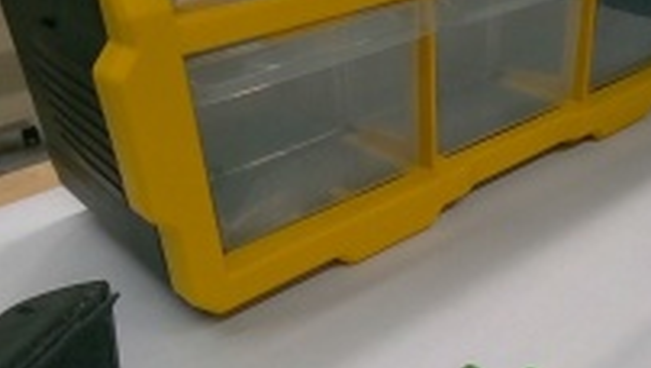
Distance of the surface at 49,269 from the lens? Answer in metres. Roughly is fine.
In camera coordinates, the surface at 49,269 has a depth of 0.34 metres.

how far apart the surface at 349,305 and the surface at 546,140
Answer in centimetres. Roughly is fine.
Measured point to point, the surface at 349,305 and the surface at 546,140 are 16 centimetres apart.

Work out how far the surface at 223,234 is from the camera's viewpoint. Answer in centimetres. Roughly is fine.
From the viewpoint of this photo, the surface at 223,234 is 28 centimetres away.

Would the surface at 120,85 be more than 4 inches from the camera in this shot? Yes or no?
yes

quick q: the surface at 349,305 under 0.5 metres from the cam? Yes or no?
yes

